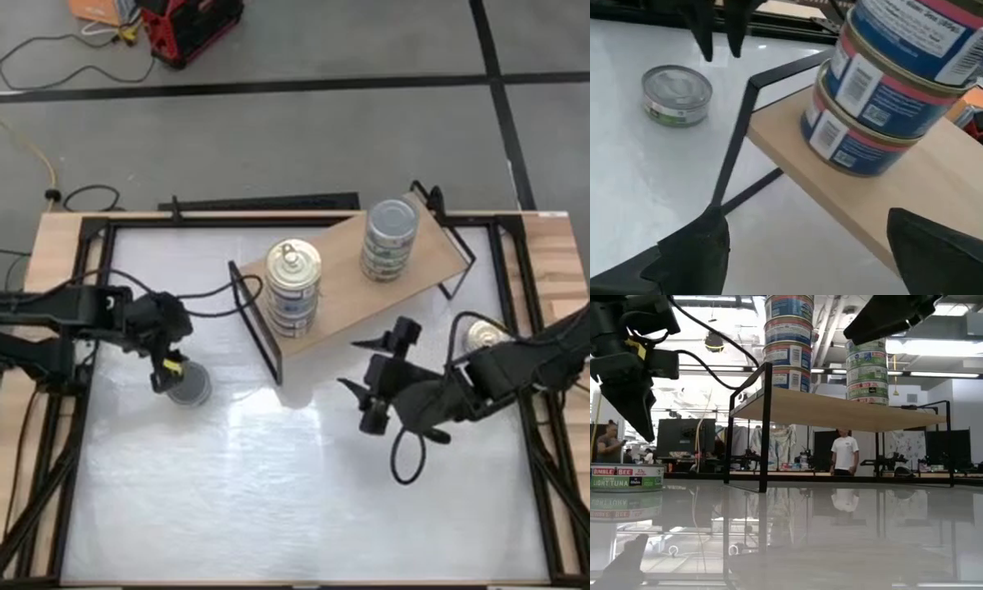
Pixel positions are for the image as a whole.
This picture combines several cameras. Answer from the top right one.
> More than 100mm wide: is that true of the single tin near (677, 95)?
Nope.
